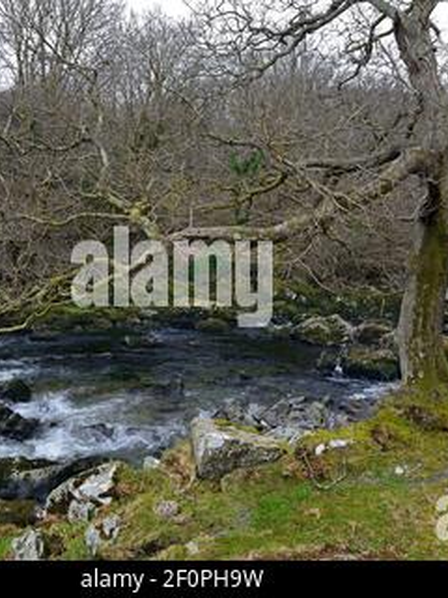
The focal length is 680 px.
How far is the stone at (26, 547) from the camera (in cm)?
595.7
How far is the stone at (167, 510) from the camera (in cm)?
619.1
